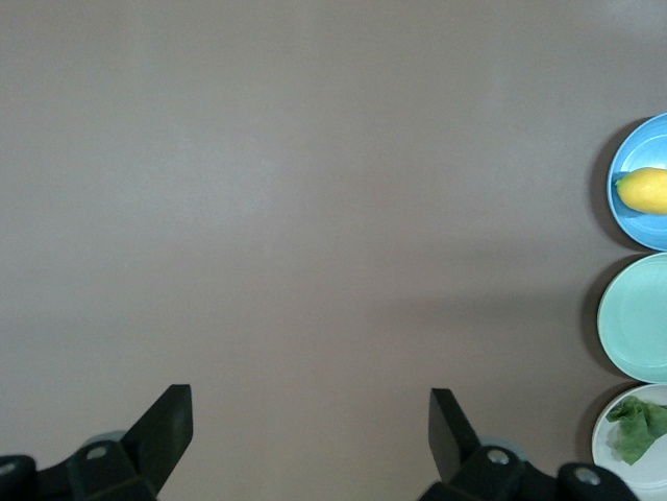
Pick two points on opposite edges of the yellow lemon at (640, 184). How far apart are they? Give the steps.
Real size: about 5.8 cm
Opposite edges: (640, 168), (640, 211)
Size in pixels = 211 - 168 = 43 px
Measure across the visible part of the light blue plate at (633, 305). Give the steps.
Real size: about 17.0 cm
Opposite edges: (632, 264), (632, 376)
Size in pixels = 376 - 264 = 112 px
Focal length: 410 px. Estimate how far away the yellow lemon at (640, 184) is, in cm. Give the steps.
Depth = focal length * real size / size in pixels = 410 * 5.8 / 43 = 55.3 cm
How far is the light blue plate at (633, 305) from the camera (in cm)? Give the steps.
Depth = focal length * real size / size in pixels = 410 * 17.0 / 112 = 62.2 cm
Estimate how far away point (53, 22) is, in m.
0.575
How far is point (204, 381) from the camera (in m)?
0.630
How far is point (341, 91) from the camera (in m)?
0.581
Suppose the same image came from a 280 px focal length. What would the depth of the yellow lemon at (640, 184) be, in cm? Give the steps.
Depth = focal length * real size / size in pixels = 280 * 5.8 / 43 = 37.8 cm
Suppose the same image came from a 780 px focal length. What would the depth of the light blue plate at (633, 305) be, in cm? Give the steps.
Depth = focal length * real size / size in pixels = 780 * 17.0 / 112 = 118.4 cm
